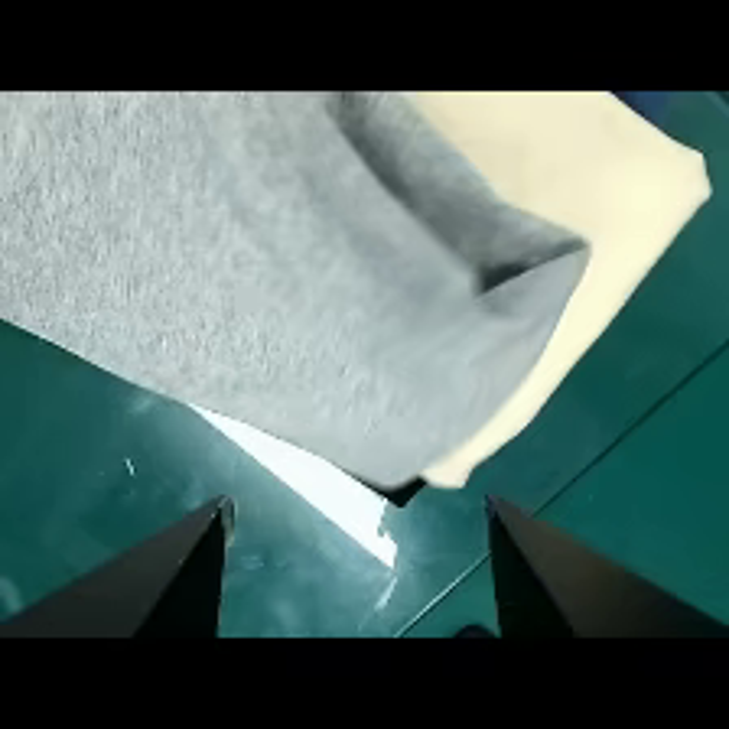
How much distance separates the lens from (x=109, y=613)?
0.111 meters

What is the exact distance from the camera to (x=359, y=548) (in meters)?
0.381

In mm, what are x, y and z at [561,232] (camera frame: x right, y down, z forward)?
(101, -71, 307)

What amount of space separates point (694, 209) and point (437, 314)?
11.5cm

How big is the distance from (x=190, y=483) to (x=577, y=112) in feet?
0.808

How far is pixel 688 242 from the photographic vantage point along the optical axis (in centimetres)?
31.5

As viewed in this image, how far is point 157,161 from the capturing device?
0.295 m

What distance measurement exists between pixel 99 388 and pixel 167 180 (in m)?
0.122

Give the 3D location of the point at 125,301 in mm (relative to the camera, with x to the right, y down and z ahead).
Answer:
(-81, -44, 315)

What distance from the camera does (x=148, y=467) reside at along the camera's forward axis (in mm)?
382

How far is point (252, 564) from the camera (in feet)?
1.289

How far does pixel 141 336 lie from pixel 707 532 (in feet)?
0.905

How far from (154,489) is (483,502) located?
166 millimetres

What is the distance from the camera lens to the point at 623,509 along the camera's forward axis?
0.355m

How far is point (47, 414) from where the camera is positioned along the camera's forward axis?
1.253ft

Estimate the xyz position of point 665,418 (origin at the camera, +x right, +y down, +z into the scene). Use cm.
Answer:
(15.8, 0.6, 33.9)

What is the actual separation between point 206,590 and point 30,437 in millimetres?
270

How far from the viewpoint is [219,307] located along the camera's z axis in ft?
1.028
